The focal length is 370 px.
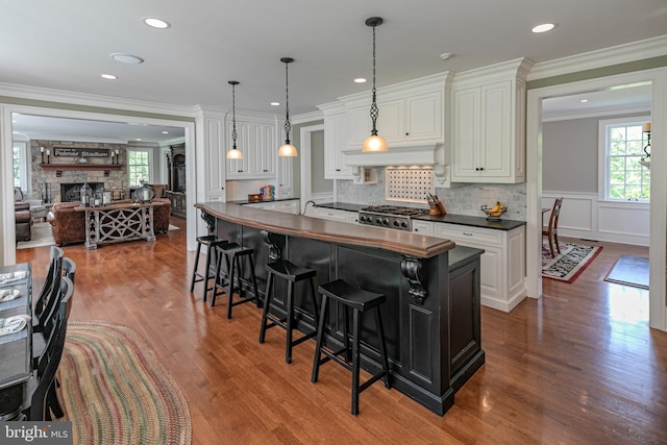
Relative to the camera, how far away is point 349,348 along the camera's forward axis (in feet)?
8.81

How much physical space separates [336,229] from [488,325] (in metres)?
1.87

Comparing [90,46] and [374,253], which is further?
[90,46]

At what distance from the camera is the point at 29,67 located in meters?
3.94

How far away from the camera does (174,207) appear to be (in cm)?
1244

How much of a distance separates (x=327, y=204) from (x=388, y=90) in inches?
82.3

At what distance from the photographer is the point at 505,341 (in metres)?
3.12

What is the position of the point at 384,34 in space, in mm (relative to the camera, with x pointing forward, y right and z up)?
(3076, 426, 1580)

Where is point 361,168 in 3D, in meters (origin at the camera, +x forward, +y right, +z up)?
(5.64, 0.43, 0.84)

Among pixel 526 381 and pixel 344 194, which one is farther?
pixel 344 194

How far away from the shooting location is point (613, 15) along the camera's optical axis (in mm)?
2709

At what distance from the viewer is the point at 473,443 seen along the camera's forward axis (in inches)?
76.6

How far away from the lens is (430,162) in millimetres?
4473

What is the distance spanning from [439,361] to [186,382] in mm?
1718

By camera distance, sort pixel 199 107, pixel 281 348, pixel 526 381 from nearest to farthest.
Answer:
pixel 526 381 < pixel 281 348 < pixel 199 107

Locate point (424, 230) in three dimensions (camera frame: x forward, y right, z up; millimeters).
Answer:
(4379, 1093, -100)

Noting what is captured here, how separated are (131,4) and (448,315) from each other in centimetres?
298

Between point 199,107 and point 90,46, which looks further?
point 199,107

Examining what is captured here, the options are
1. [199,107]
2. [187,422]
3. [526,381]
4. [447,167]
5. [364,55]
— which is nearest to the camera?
[187,422]

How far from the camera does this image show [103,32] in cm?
301

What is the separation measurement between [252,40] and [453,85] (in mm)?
2417

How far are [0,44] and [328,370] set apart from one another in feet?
13.2

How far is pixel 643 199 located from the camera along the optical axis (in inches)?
270
